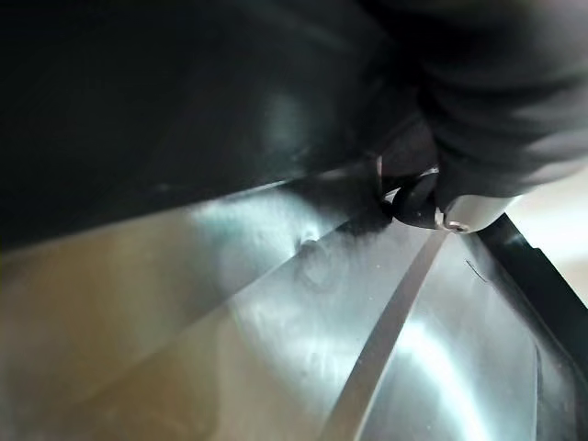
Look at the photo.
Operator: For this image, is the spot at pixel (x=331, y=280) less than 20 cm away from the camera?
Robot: Yes.
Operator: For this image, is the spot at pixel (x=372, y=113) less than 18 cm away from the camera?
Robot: Yes.
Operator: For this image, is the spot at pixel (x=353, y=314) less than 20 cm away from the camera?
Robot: Yes.
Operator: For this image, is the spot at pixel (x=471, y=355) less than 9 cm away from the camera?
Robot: No.
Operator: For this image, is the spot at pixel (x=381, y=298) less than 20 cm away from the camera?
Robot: Yes.
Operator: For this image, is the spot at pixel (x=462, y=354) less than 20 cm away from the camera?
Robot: Yes.
